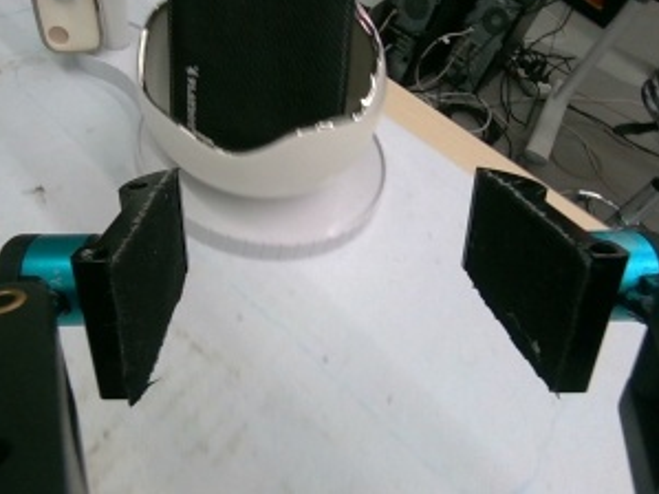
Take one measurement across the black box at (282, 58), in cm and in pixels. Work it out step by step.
Real size ≈ 9.2 cm
Edges: (173, 58), (349, 58)
Apparent size = 349 − 173 = 176 px
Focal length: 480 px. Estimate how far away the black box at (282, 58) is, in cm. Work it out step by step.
Distance from the camera = focal length × real size ÷ apparent size = 480 × 9.2 ÷ 176 = 25.1 cm
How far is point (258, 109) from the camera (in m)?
0.249
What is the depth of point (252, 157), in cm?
22.5
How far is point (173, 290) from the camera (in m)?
0.106
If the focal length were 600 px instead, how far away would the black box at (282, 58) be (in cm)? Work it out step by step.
Distance from the camera = focal length × real size ÷ apparent size = 600 × 9.2 ÷ 176 = 31.4 cm
